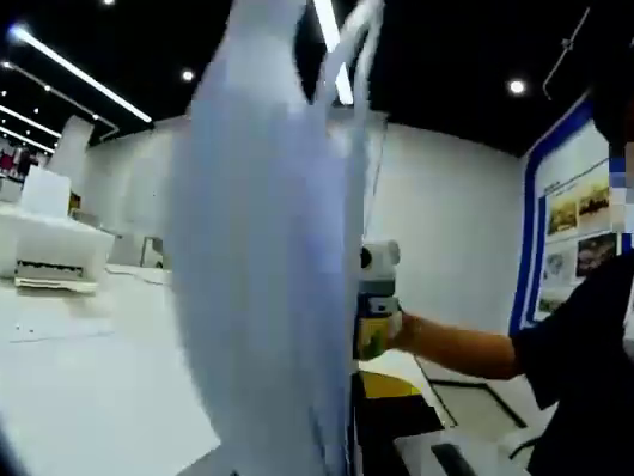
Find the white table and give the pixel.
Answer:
(74, 385)

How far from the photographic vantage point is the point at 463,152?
2.19 meters

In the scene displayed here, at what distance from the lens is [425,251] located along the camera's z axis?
2129 millimetres

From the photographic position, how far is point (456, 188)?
2149 mm

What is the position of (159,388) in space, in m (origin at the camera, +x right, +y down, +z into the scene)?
(-0.213, 0.187, 0.237)

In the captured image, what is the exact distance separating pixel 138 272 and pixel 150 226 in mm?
2788

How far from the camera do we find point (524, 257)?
1.65 meters

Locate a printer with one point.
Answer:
(44,242)

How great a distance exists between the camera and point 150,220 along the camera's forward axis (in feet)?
10.11

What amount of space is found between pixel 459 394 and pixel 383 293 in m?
2.21

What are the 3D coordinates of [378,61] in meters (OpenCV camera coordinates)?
(0.528, -1.712, 1.942)

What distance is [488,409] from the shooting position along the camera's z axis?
128.5cm

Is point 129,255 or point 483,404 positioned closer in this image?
point 483,404

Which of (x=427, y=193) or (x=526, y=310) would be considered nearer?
(x=526, y=310)

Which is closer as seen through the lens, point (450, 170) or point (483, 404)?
point (483, 404)

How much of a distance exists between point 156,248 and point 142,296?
7.761 feet

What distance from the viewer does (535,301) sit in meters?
1.34

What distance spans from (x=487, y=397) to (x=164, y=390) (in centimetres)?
241.4

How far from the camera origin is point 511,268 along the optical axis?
5.975 ft
